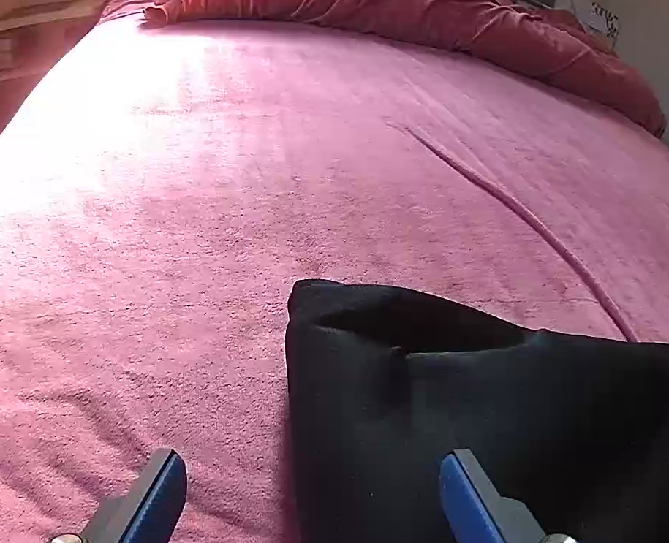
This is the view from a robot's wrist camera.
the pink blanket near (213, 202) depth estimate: 35 cm
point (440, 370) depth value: 18 cm
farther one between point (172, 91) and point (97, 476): point (172, 91)
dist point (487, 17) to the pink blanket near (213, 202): 105 cm
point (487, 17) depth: 102 cm
